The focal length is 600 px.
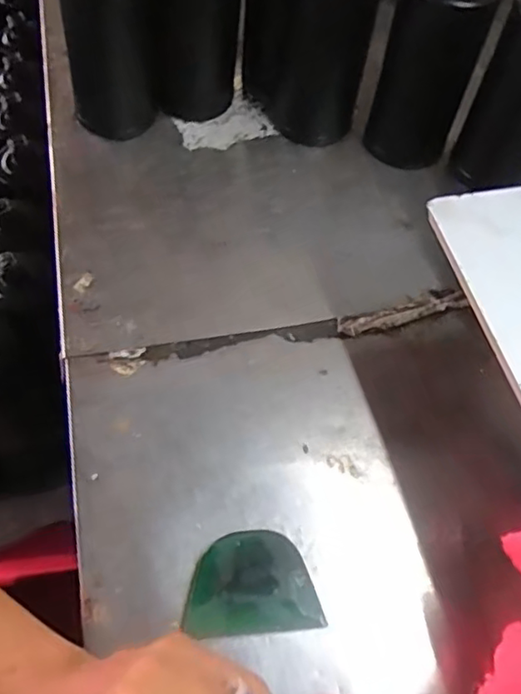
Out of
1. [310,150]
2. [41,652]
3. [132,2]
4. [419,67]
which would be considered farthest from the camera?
[310,150]

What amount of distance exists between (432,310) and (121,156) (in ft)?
1.020

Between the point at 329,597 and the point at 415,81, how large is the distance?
0.427 metres

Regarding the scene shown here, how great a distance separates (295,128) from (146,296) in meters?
0.247

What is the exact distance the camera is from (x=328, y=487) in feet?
1.345

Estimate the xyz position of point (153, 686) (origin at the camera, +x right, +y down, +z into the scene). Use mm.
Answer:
(-43, 136, 251)

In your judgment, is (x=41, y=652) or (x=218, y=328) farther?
(x=218, y=328)

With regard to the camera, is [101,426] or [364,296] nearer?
[101,426]

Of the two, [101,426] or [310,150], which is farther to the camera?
[310,150]

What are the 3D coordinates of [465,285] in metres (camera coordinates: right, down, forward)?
(0.122, -0.037, 0.358)

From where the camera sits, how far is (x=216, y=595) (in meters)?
0.364

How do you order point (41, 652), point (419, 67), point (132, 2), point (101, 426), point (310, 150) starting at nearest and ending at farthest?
point (41, 652), point (101, 426), point (132, 2), point (419, 67), point (310, 150)

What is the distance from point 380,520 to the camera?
40.1 centimetres

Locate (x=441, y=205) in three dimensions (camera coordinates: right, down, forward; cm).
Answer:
(11.7, -9.2, 38.6)

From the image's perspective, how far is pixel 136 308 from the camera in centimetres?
47.2

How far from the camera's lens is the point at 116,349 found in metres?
0.450

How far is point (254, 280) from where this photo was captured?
0.498 meters

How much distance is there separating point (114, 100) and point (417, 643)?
1.659 feet

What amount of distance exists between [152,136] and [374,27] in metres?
0.224

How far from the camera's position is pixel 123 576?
1.220 ft

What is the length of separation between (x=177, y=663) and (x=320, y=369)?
0.242m

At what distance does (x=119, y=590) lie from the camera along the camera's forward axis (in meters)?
0.368

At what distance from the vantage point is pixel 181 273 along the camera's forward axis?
0.497m
